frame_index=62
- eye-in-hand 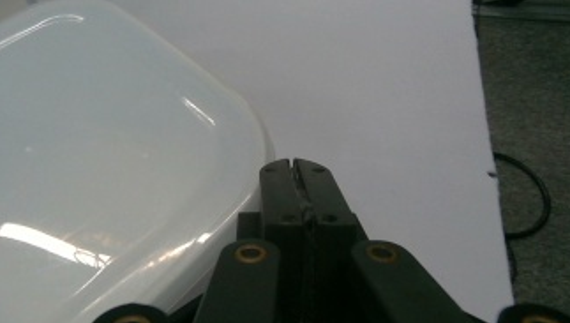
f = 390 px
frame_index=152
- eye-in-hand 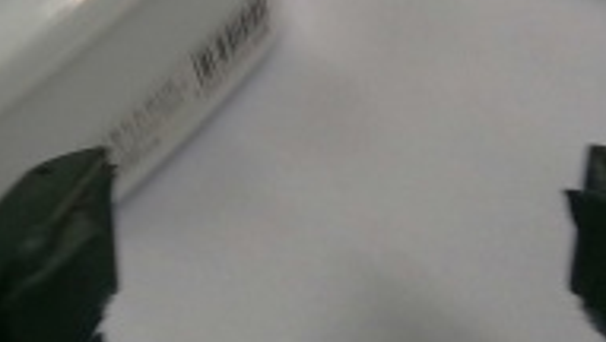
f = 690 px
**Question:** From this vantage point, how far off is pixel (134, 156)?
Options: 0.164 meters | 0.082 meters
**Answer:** 0.164 meters

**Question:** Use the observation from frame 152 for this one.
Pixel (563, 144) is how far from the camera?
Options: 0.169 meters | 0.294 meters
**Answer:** 0.169 meters

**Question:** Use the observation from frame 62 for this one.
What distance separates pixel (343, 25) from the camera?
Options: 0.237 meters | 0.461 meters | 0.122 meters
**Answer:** 0.237 meters

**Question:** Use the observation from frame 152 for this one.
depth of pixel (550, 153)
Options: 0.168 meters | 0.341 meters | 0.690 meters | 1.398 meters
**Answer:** 0.168 meters

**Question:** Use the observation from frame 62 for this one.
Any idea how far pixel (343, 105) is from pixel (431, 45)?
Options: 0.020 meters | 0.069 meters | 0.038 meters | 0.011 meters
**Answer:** 0.069 meters

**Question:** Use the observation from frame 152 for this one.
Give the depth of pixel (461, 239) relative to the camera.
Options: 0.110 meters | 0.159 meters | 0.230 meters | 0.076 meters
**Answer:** 0.159 meters

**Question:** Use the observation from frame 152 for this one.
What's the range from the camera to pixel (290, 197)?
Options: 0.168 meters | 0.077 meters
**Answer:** 0.168 meters

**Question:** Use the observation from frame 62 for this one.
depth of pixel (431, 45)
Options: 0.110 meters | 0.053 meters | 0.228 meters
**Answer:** 0.228 meters

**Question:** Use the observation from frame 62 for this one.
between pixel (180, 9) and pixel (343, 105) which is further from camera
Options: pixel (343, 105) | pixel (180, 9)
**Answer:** pixel (180, 9)

